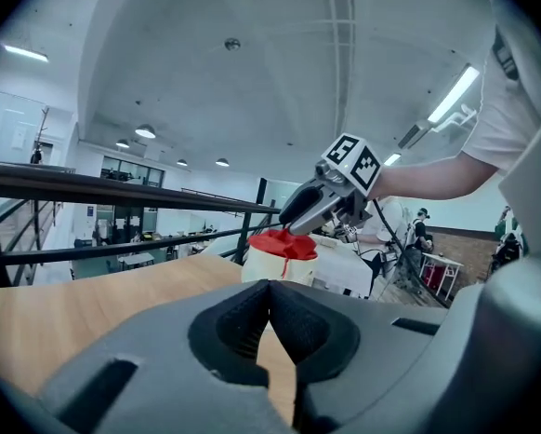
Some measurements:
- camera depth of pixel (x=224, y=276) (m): 0.49
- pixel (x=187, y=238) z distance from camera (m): 0.67
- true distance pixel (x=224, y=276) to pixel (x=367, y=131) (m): 4.48
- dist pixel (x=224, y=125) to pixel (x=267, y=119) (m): 1.47
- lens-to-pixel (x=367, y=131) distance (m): 2.96
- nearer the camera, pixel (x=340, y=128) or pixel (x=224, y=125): pixel (x=340, y=128)
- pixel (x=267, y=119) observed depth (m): 3.48
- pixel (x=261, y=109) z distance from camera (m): 3.07
